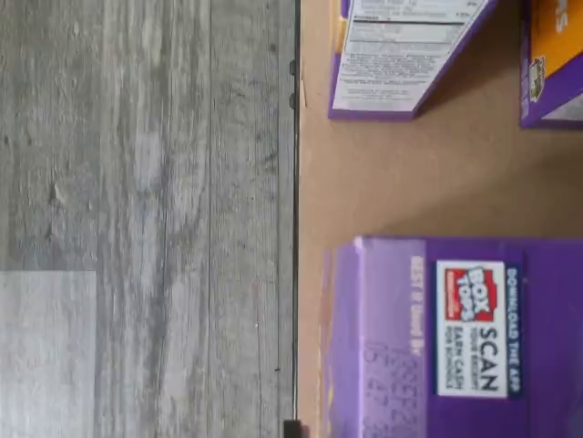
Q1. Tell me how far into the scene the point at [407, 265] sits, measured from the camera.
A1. Approximately 10.4 centimeters

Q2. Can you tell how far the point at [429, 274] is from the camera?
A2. Approximately 10.4 centimeters

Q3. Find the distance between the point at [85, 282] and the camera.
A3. Approximately 37.3 centimeters

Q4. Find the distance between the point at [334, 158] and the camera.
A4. Approximately 30.8 centimeters

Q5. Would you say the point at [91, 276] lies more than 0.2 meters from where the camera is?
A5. Yes

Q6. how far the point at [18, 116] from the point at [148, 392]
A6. Approximately 20.8 centimeters

